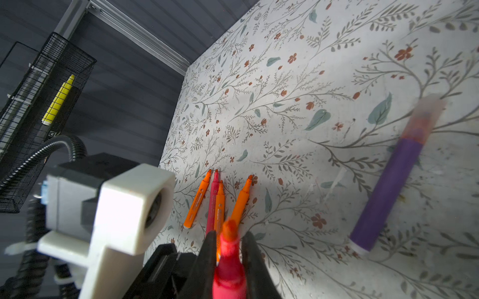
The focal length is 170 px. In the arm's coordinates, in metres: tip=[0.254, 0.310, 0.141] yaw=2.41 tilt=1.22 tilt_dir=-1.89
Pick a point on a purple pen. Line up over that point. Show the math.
Purple pen: at (426, 112)
Spot straight below the gripper: (228, 241)
Error right in the picture ≈ 0.114 m
Error up in the picture ≈ 0.087 m
Picture right, in the arm's axes = (cos(yaw), sin(yaw)) = (cos(2.41), sin(2.41)) = (-0.744, 0.668)
Picture up, in the arm's axes = (-sin(yaw), cos(yaw)) = (-0.668, -0.744)
Move = error right · picture right + error up · picture up = 0.114 · (-0.744, 0.668) + 0.087 · (-0.668, -0.744) = (-0.143, 0.011) m
Goal = tip + move = (0.254, 0.310) + (-0.143, 0.011) = (0.111, 0.321) m
Distance to move = √((-0.143)² + 0.011²) = 0.143 m
Lined up before moving (within 0.02 m)? 0.143 ≥ 0.02, so no
